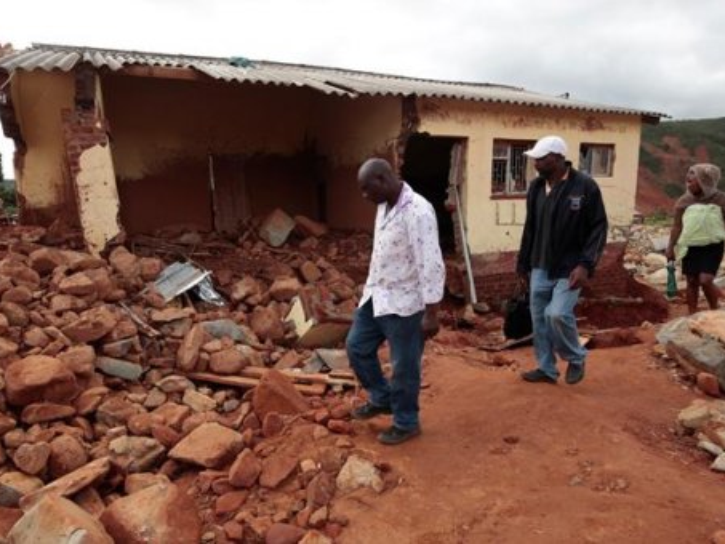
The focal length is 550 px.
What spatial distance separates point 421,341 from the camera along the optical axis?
122 inches

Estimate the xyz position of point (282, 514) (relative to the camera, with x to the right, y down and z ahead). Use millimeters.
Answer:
(-401, 1201, 2683)

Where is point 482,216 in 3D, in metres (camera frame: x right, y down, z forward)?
(1.95, -0.91, 9.26)

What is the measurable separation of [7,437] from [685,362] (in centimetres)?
484

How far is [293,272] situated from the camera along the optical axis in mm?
7098

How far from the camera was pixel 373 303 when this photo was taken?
302 centimetres

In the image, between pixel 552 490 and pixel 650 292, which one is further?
pixel 650 292

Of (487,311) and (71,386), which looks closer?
(71,386)

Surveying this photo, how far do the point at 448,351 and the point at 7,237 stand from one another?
489 cm

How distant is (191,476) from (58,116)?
5.04 meters

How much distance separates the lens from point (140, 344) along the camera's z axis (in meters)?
4.54

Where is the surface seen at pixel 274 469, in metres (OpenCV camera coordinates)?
(-0.49, 1.09, 2.98)

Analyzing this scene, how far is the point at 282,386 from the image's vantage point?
3801 millimetres

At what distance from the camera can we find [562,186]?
3.65 meters

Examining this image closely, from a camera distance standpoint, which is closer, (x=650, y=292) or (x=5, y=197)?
(x=650, y=292)

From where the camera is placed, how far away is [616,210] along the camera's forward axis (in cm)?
1113

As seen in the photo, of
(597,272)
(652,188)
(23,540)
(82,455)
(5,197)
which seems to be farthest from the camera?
(652,188)

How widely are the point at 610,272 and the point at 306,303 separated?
23.6 ft

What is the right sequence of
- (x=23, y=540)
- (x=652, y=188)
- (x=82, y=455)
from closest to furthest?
(x=23, y=540) → (x=82, y=455) → (x=652, y=188)

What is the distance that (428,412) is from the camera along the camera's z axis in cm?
376

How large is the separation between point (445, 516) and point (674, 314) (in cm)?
838

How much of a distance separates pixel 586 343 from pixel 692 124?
65533 millimetres

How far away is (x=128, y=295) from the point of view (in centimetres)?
531
